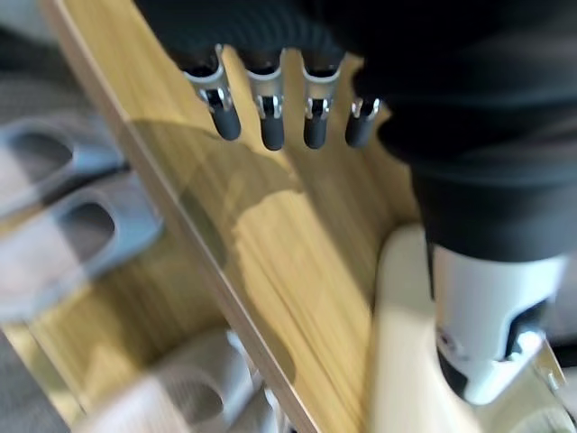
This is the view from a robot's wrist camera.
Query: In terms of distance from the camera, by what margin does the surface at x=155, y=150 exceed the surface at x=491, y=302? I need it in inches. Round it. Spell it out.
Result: Three inches
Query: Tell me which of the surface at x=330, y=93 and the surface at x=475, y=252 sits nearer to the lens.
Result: The surface at x=475, y=252
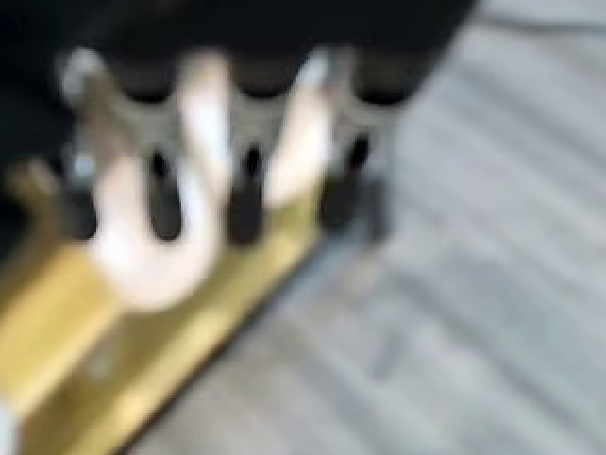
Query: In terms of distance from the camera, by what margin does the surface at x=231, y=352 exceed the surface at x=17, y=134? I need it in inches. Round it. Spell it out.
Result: Twenty-four inches
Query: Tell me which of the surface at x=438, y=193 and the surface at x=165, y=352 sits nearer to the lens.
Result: The surface at x=165, y=352
